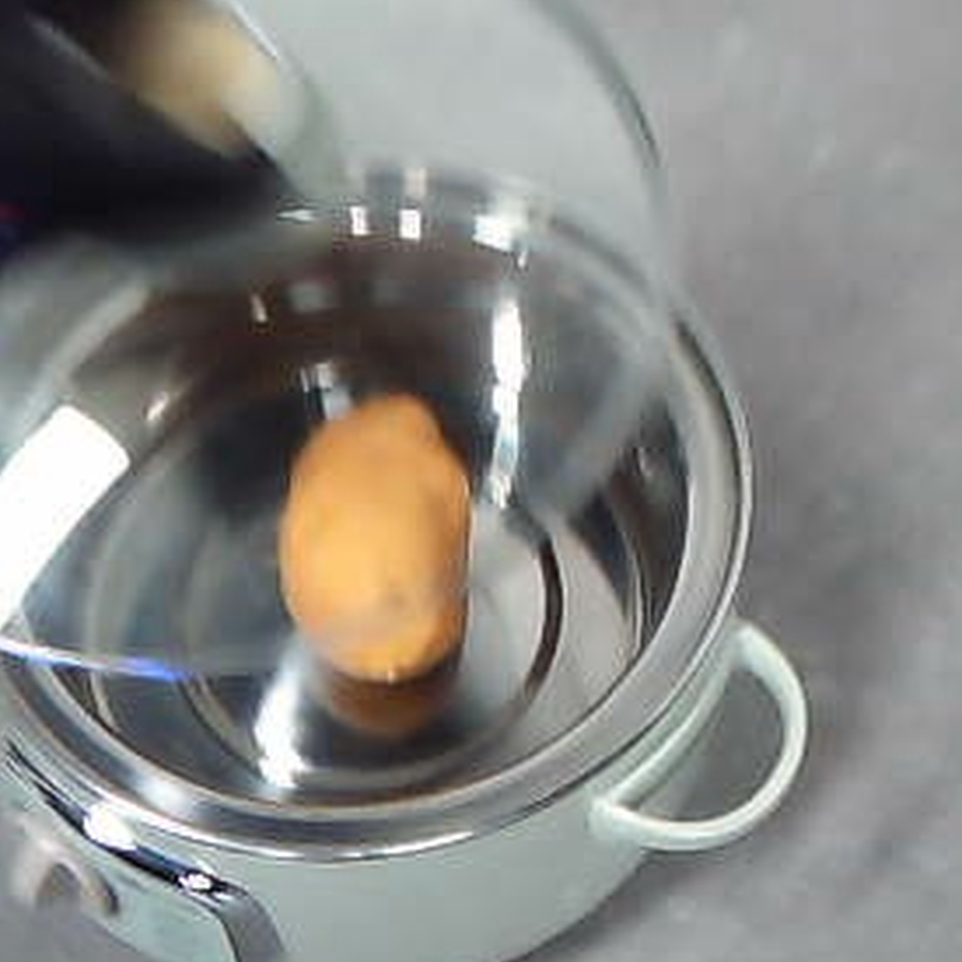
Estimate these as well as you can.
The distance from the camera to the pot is 42.9 centimeters.
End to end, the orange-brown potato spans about 9.1 centimeters.
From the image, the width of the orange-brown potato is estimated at 5.9 centimeters.
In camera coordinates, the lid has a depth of 75.9 centimeters.
